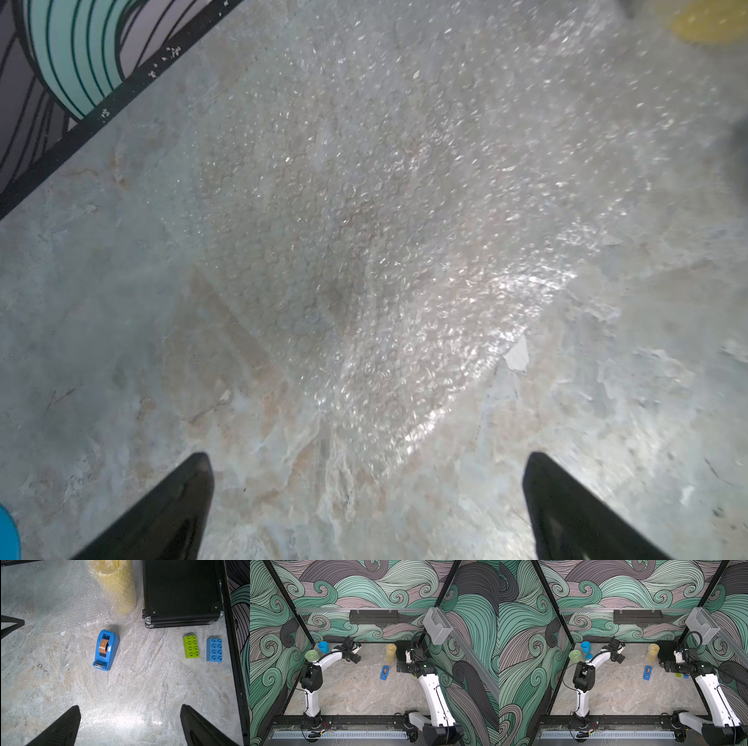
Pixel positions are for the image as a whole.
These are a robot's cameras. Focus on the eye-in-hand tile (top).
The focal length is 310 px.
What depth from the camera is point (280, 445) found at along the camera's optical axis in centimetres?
20.6

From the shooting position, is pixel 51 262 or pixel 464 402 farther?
pixel 51 262

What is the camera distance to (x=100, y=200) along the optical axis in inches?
9.38

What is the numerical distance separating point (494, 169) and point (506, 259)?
0.06 meters

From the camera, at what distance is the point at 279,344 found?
212mm

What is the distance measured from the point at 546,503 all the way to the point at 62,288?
12.79 inches

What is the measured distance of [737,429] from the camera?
0.18 meters

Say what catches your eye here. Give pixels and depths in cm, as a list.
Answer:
- flat bubble wrap sheet [386, 217]: 21.2 cm
- bare table [45, 363]: 22.9 cm

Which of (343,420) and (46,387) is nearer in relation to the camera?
(343,420)

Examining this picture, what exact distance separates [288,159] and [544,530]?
0.23 metres

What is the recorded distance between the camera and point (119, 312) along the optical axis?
8.96 inches

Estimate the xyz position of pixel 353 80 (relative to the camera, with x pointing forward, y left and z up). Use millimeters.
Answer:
(223, 15, 131)

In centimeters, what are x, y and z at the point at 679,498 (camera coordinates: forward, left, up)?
(17.9, -17.3, -11.6)

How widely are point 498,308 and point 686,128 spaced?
0.15 meters

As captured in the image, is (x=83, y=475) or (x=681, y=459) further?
(x=83, y=475)

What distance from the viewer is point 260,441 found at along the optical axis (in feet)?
0.68

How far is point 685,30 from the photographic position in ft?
0.66

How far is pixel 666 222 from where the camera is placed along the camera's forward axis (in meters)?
0.19
